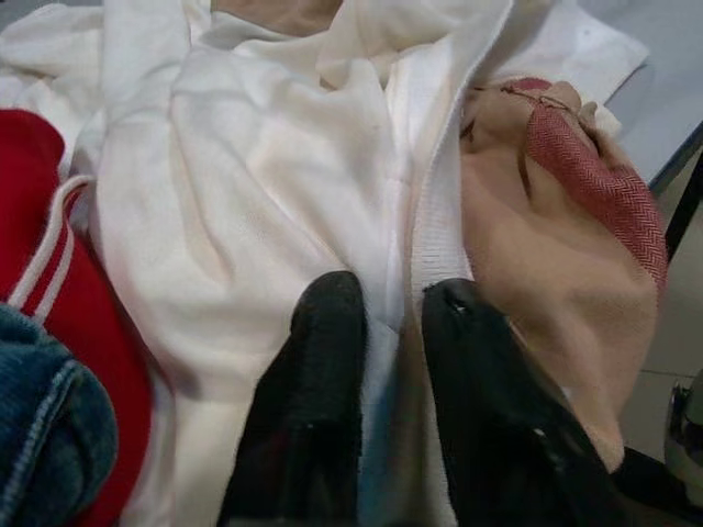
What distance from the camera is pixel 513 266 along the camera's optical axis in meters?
0.118

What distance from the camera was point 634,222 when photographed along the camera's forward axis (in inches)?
4.56

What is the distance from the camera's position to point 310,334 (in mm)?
76

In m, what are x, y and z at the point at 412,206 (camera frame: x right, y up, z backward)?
(0.015, 0.016, -0.119)

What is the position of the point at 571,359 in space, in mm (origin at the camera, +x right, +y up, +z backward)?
(52, -23, -108)

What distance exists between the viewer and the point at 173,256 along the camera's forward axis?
0.418ft

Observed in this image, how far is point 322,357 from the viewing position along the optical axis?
0.229 feet

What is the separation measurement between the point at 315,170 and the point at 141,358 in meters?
0.074

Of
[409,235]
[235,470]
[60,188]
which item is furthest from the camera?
[60,188]

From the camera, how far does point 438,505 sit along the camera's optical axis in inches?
3.41

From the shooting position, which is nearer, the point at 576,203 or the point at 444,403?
the point at 444,403

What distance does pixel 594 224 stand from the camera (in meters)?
0.122

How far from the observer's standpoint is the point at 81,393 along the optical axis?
87mm

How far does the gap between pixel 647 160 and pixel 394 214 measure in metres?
0.102

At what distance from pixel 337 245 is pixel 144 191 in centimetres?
7.3

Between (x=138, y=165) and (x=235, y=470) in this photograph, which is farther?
(x=138, y=165)

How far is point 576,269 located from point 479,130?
5.5cm

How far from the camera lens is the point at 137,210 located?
14.0 cm

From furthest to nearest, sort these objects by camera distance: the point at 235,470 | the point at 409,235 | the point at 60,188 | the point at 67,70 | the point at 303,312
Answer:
the point at 67,70, the point at 60,188, the point at 409,235, the point at 303,312, the point at 235,470

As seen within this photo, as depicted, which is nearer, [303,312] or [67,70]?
[303,312]

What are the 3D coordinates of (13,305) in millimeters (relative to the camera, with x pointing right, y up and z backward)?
(-78, -9, -101)

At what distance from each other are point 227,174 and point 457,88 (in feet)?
0.252

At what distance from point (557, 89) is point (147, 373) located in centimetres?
15.2
